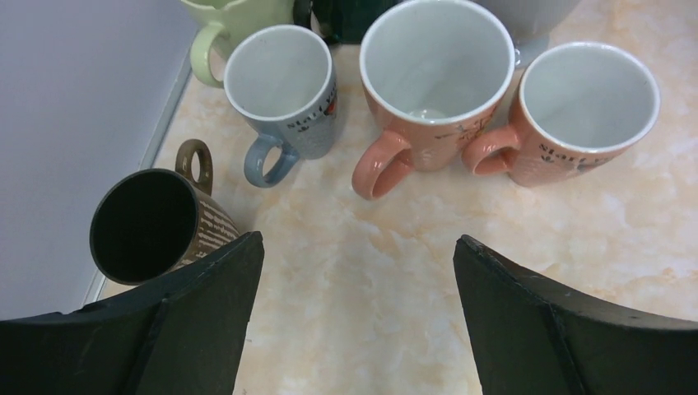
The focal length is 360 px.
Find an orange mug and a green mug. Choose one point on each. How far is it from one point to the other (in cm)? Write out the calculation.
Orange mug: pixel (437, 45), depth ≈ 22.2 cm
Green mug: pixel (229, 18), depth ≈ 24.6 cm
Gap across the image ≈ 14.2 cm
Depth gap = 24.6 - 22.2 = 2.4 cm
Distance = √(gap across the image² + depth gap²) = √(14.2² + 2.4²) = 14.4 cm
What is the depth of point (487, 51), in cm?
20.0
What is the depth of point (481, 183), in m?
0.27
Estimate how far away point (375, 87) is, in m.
0.21
